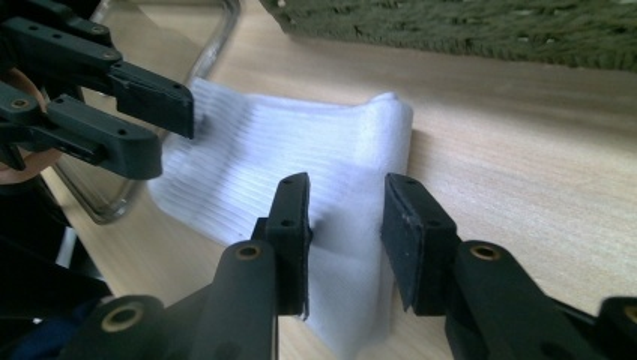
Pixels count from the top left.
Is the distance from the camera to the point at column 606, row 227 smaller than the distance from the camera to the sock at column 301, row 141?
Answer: yes
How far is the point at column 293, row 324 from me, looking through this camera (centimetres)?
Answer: roughly 13.7 centimetres
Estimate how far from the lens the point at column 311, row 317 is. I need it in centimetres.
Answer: roughly 10.3 centimetres
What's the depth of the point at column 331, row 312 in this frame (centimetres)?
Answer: roughly 9.8 centimetres
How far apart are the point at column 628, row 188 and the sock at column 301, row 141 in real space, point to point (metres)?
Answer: roughly 0.119 metres
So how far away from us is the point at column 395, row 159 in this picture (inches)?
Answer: roughly 4.3 inches
